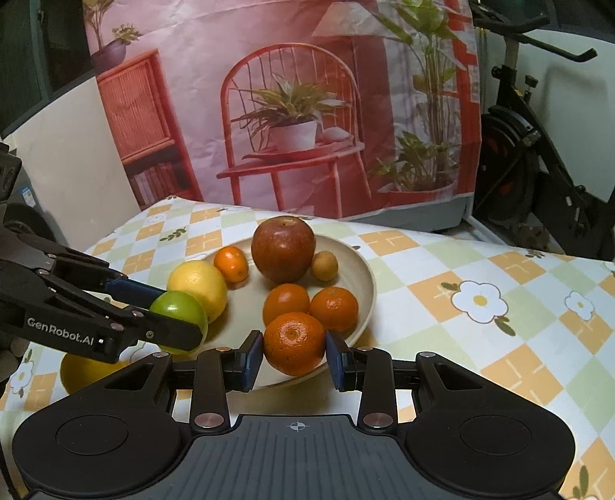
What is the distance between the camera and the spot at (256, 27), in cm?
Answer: The spot at (256, 27) sits about 56.7 centimetres away.
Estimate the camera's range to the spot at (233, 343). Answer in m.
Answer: Maybe 0.231 metres.
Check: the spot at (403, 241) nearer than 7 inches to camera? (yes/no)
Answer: no
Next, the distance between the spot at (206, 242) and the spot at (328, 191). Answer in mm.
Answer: I get 591 millimetres.
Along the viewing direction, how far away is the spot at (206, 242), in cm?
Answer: The spot at (206, 242) sits about 39.4 centimetres away.
